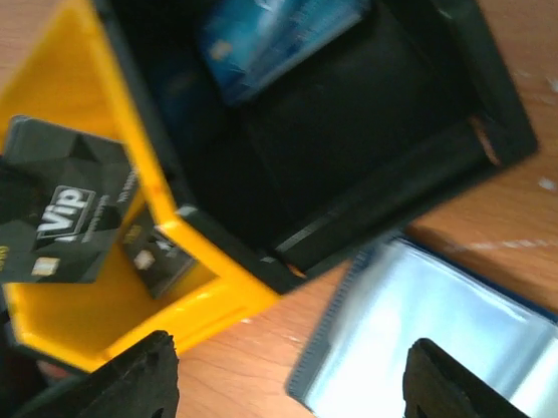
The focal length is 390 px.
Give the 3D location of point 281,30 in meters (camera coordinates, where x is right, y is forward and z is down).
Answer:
(0.001, 0.206, -0.093)

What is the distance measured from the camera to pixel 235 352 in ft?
0.752

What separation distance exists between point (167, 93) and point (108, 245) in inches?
3.44

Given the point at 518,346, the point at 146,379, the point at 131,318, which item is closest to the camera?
the point at 146,379

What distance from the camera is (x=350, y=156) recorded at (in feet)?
0.658

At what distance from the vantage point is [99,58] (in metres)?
0.183

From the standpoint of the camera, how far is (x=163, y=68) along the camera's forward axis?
0.189m

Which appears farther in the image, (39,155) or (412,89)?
(412,89)

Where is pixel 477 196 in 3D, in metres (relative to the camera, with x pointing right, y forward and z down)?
(0.087, 0.170, -0.005)

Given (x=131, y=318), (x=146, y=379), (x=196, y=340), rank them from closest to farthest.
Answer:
1. (x=146, y=379)
2. (x=196, y=340)
3. (x=131, y=318)

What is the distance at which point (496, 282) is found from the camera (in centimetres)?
16.5

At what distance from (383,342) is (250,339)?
0.272ft

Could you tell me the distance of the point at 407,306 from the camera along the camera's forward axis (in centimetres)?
16.9

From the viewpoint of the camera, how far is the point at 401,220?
0.506 feet

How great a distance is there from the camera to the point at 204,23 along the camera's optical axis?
232 mm

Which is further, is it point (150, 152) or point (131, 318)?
point (131, 318)

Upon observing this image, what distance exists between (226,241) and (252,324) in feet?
0.283

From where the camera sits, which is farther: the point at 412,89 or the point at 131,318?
the point at 131,318

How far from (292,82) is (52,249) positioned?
5.88 inches

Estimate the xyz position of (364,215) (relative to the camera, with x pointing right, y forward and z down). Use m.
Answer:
(0.034, 0.154, 0.002)

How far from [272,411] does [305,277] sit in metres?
0.094

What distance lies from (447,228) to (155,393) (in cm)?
14.2

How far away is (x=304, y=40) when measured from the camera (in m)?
0.200
